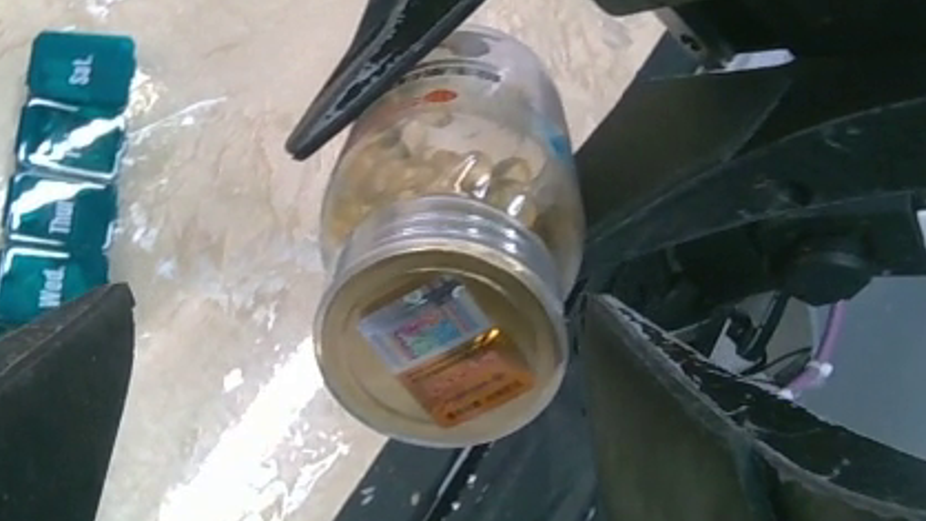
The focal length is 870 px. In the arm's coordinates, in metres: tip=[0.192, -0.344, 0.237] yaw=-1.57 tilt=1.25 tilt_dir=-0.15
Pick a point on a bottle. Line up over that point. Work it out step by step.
Bottle: pixel (453, 209)
Going straight down, the gripper lands at: (351, 309)
Offset right in the picture ≈ 0.007 m
Offset up in the picture ≈ 0.012 m
Picture right, in the arm's axes = (cos(yaw), sin(yaw)) = (cos(-1.57), sin(-1.57)) = (0.001, -1.000)
Picture up, in the arm's axes = (-sin(yaw), cos(yaw)) = (1.000, 0.001)
Move = offset right · picture right + offset up · picture up = 0.007 · (0.001, -1.000) + 0.012 · (1.000, 0.001) = (0.012, -0.007) m
New position = tip + move = (0.192, -0.344) + (0.012, -0.007) = (0.204, -0.351) m
Length of the move = √(0.012² + (-0.007)²) = 0.014 m
Lined up before the move (within 0.02 m)? 0.014 < 0.02, so yes
